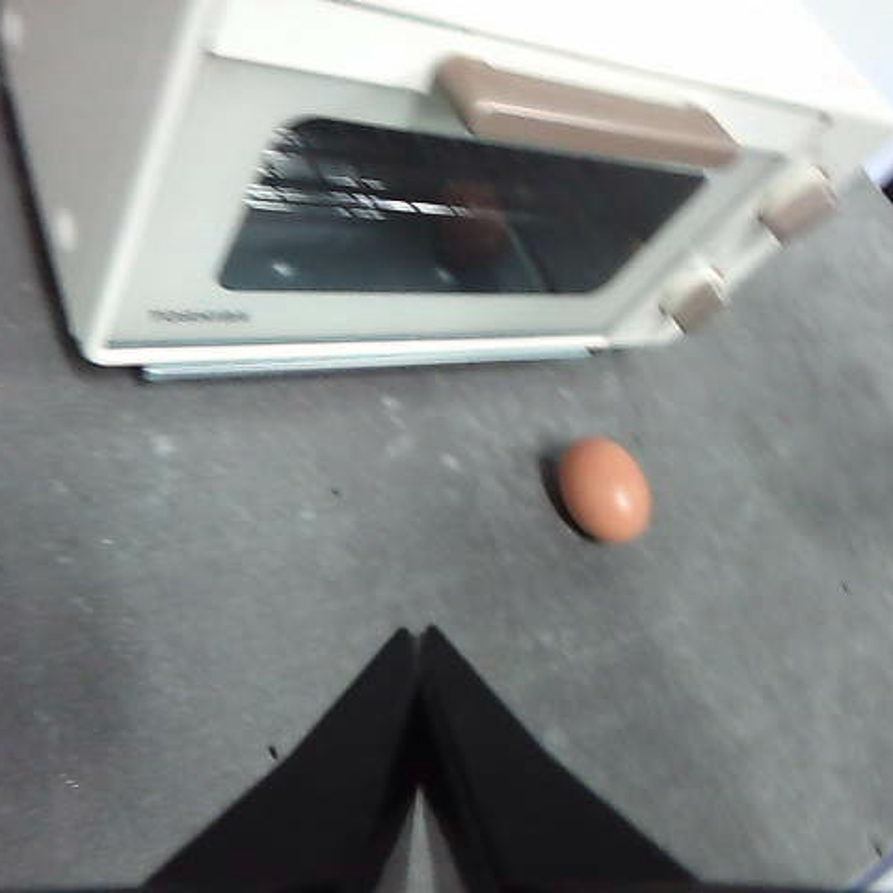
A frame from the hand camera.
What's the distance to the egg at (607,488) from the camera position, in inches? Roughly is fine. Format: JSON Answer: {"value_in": 17}
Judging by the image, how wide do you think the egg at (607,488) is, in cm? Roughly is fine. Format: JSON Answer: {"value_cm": 5}
